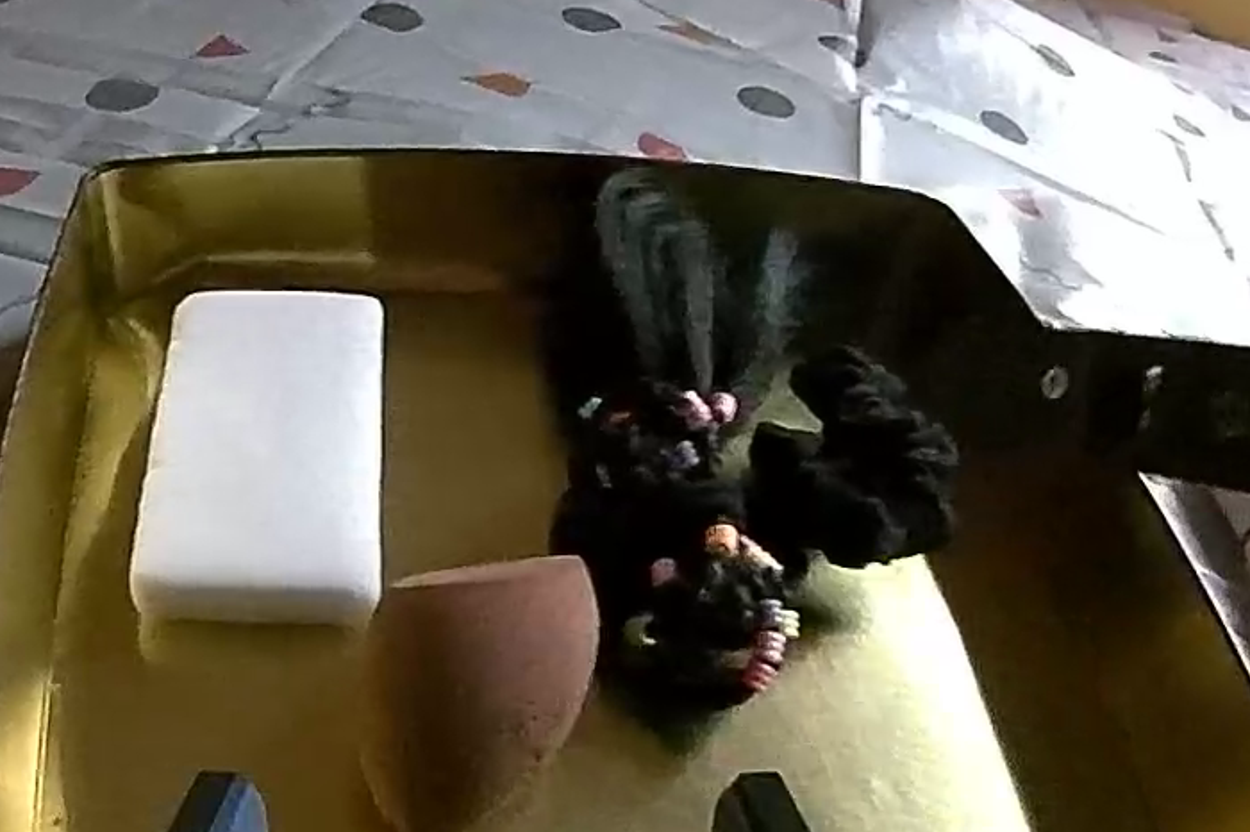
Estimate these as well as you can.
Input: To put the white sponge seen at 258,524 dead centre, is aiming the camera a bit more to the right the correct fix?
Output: no
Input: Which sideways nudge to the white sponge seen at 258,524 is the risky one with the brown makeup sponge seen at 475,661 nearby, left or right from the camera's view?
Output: right
